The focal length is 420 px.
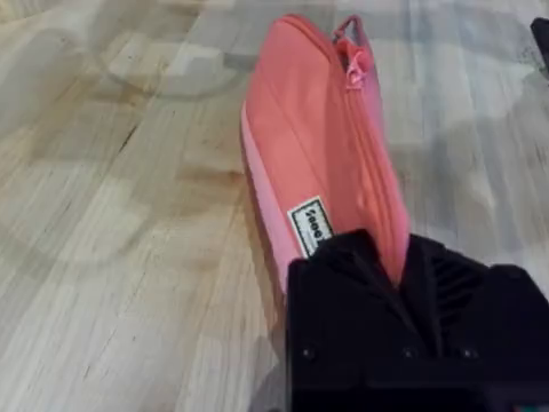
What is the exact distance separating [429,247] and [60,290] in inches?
7.82

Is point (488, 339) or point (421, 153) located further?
point (421, 153)

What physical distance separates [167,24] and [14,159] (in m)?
0.205

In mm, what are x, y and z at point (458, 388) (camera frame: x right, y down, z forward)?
(39, 38, 87)

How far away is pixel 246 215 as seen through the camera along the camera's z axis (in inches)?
11.14

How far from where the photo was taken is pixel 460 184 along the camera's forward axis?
330mm

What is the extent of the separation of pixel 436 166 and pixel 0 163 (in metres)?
0.321

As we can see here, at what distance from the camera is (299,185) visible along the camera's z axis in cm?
22.9

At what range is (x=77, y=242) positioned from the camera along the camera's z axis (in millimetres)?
254

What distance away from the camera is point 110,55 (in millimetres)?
369

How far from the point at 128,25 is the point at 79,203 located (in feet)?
0.697

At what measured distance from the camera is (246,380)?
21.8cm

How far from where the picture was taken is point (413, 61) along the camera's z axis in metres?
0.431

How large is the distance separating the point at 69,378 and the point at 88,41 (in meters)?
0.294

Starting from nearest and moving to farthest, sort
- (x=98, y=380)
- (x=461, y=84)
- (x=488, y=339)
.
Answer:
(x=488, y=339) → (x=98, y=380) → (x=461, y=84)

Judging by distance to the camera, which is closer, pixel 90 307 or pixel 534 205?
pixel 90 307

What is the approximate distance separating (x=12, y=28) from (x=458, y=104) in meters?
0.413

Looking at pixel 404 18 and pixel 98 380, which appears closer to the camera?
pixel 98 380

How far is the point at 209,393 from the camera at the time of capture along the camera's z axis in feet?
0.697

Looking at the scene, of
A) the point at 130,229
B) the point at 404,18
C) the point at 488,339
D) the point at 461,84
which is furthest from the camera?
the point at 404,18

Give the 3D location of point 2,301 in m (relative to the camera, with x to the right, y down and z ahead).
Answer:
(-0.147, 0.052, 0.227)

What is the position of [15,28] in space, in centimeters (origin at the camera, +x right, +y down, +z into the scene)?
(-23.0, -15.8, 37.5)

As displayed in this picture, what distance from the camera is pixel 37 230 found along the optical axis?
0.838 ft
